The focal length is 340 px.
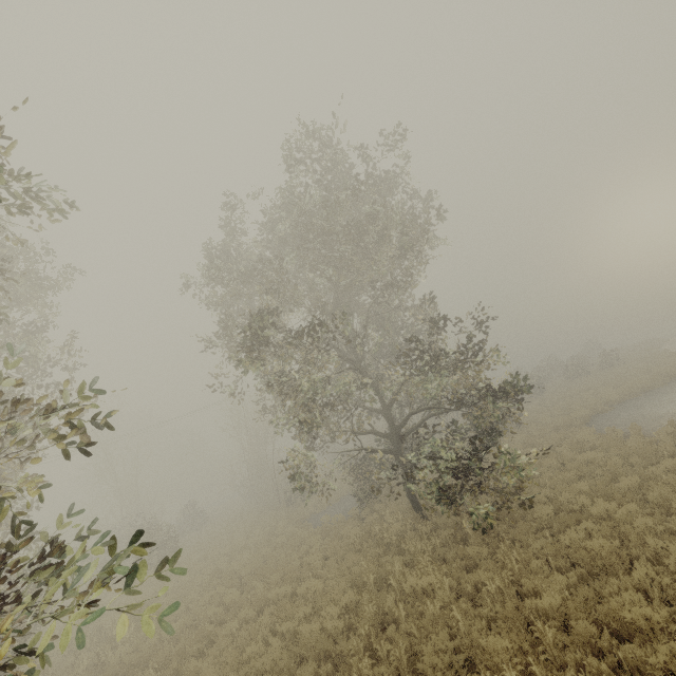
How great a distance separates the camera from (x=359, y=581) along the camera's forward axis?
33.9 feet

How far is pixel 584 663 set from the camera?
5.57m

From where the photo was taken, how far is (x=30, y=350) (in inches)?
476

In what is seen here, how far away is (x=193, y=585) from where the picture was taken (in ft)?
53.4

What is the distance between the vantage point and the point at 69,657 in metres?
13.2

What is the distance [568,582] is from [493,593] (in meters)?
1.59

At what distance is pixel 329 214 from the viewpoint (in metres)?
11.5

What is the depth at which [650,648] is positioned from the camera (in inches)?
205

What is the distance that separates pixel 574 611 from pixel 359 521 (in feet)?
36.8

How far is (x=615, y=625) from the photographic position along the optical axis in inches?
226

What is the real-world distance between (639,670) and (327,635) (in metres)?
6.31

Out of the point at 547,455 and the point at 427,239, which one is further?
the point at 547,455

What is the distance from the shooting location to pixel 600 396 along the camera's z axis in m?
22.3

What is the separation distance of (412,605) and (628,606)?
4801mm

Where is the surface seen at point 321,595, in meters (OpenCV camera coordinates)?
(-0.52, 8.14, 10.70)

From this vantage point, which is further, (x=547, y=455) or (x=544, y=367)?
(x=544, y=367)

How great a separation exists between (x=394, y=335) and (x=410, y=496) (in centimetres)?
733

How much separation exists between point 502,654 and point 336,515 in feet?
40.8

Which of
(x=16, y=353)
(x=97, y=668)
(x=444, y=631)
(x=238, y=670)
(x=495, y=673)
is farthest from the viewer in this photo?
(x=97, y=668)

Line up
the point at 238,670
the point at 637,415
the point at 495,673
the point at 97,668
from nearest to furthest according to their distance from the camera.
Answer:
1. the point at 495,673
2. the point at 238,670
3. the point at 97,668
4. the point at 637,415

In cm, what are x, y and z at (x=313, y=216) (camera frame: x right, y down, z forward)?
(-94, -464, 1284)

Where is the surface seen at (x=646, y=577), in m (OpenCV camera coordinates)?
(6.29, 4.87, 6.88)

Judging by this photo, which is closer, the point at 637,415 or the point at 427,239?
the point at 427,239
